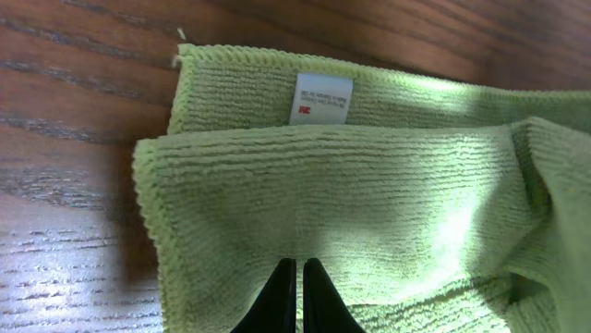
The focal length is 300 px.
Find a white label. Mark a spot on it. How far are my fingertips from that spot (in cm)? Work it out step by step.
Where the fingertips would meet: pixel (294, 273), depth ≈ 9.5 cm
White label: pixel (322, 98), depth ≈ 9.9 cm
Ahead = object depth - fingertip depth = 9.9 - 9.5 = 0.4 cm
Right of the fingertips ≈ 0.9 cm
Down from the fingertips ≈ -5.6 cm
Distance = sqrt(ahead^2 + right^2 + down^2) = sqrt(0.4^2 + 0.9^2 + (-5.6)^2) = 5.7 cm
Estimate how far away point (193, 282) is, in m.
0.083
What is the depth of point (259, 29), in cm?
9.5
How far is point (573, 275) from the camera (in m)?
0.113
